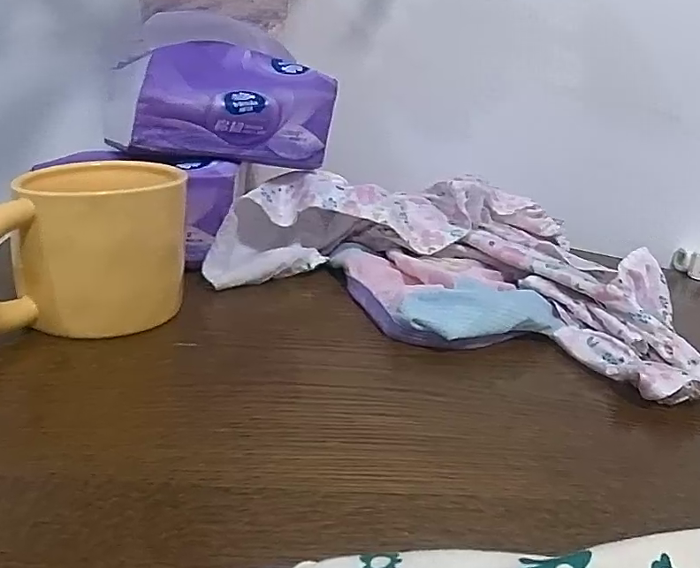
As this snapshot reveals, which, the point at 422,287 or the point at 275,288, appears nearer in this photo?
the point at 422,287

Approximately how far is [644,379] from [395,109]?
0.409 metres

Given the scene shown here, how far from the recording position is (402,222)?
17.53 inches

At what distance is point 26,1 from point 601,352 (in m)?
0.610

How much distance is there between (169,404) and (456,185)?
0.967 feet

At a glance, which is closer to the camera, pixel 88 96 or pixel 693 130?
pixel 88 96

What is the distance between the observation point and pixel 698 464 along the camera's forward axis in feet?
0.932

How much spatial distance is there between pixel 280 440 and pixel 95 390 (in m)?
0.088

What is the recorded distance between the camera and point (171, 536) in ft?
0.626

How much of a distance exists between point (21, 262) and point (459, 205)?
0.302m

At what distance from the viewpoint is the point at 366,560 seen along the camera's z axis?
167 mm

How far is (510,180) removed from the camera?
684 millimetres

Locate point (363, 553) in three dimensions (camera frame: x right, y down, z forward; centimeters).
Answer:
(0.5, 8.5, 19.7)

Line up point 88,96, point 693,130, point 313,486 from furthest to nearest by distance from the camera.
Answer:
point 693,130 > point 88,96 > point 313,486

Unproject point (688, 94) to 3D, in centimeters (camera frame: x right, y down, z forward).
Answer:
(37.8, -24.0, 66.5)

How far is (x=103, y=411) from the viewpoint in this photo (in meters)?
0.256

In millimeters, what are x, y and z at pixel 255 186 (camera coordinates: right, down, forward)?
(-62, -67, 436)

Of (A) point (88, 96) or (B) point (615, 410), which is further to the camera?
(A) point (88, 96)

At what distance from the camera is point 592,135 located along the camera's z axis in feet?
2.214

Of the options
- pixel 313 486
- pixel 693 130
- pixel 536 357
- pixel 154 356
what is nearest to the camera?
pixel 313 486

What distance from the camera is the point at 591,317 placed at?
408mm

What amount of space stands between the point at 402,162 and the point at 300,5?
0.191m

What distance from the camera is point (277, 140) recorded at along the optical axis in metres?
0.430
